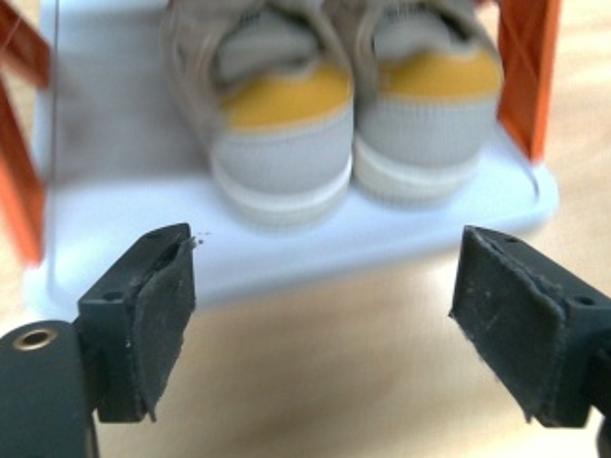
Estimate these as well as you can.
<question>How much is the distance from the surface at (272, 254) to the surface at (346, 102)? A rough figure will do. Spell it out.</question>
<answer>seven centimetres</answer>
<question>What's the distance to the surface at (564, 304) from the camera position? A rough figure will do. Spell it out.</question>
<answer>seven centimetres</answer>
<question>Is the surface at (346, 102) more distant from the camera than 30 centimetres?</question>
<answer>no</answer>
<question>What's the range from the camera to the surface at (331, 329)? A rough figure will do. Spell it out.</question>
<answer>seventeen centimetres</answer>
